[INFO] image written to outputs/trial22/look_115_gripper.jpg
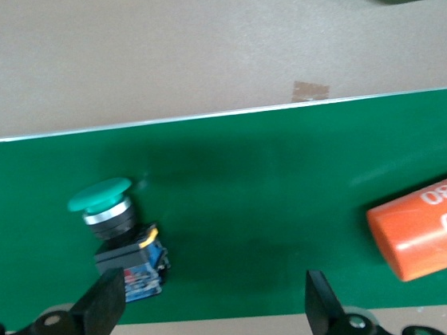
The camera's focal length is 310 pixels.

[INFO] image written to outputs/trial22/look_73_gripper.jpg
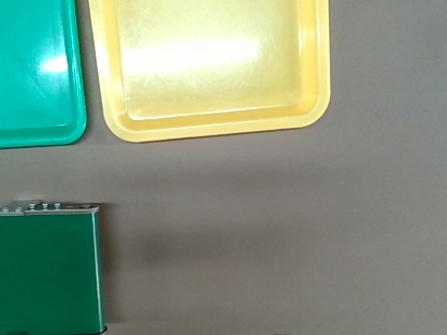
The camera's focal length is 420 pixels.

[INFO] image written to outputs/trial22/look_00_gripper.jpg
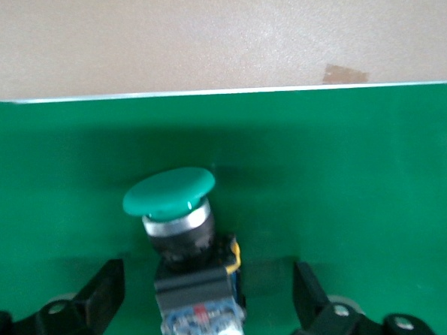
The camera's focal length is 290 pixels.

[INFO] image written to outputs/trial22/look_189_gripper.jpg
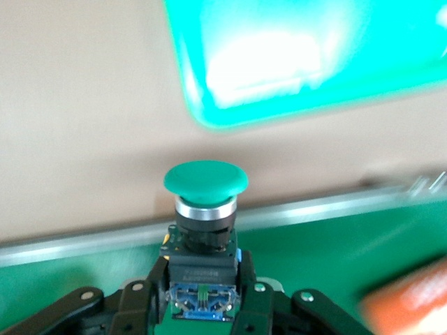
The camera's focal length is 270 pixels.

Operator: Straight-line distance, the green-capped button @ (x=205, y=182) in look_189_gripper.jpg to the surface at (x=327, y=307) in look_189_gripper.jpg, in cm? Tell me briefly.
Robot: Straight line: 7 centimetres.
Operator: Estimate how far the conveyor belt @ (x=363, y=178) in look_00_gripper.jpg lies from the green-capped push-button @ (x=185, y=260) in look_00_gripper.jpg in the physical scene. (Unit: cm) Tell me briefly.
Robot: About 9 centimetres, straight-line.
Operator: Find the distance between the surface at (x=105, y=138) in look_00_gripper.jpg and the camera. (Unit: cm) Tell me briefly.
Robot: 13 centimetres or so.
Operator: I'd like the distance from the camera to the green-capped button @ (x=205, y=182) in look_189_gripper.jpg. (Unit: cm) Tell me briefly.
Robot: 13 centimetres, roughly.
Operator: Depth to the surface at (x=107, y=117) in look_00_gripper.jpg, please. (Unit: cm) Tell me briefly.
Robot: Approximately 13 centimetres.
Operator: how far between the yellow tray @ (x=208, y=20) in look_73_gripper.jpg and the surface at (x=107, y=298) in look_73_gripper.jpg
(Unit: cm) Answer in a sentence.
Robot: It comes to 38 centimetres.
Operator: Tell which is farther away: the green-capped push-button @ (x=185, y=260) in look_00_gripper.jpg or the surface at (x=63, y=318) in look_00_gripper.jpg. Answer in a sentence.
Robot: The green-capped push-button @ (x=185, y=260) in look_00_gripper.jpg sits farther back.
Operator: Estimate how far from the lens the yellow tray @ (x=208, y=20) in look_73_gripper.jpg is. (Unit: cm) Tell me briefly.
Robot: Looks like 50 centimetres.
